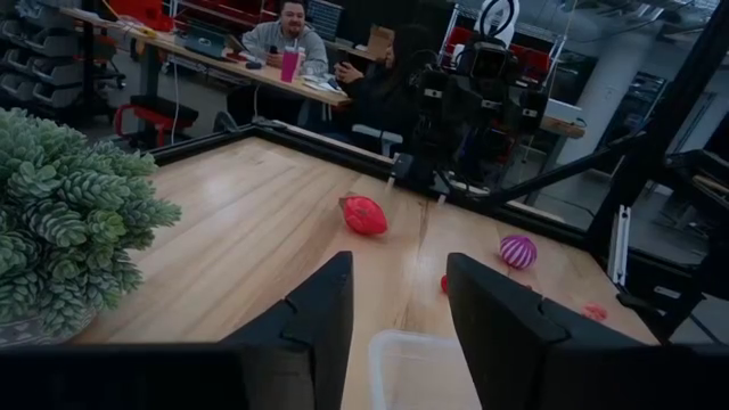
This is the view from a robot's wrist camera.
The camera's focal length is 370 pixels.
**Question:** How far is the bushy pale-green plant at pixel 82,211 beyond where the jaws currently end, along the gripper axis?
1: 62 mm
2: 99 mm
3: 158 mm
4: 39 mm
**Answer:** 2

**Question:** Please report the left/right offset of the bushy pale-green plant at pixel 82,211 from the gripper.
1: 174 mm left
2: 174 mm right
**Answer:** 1

